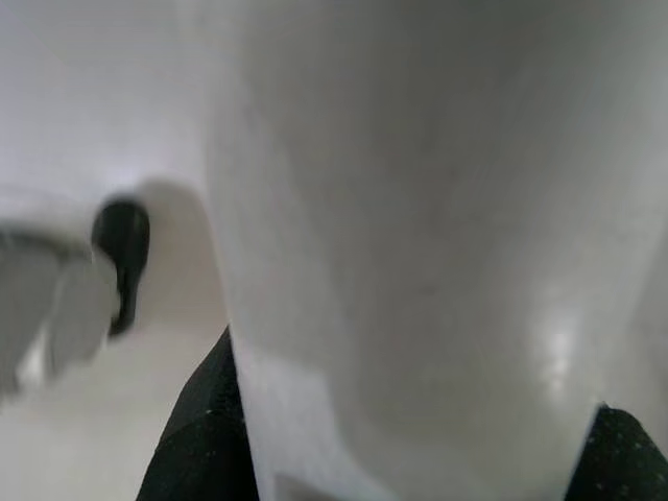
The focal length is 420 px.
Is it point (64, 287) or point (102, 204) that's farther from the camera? point (102, 204)
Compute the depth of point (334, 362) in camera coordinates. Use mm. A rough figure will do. 70
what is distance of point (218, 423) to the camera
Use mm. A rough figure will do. 66
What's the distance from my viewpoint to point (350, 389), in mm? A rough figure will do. 65
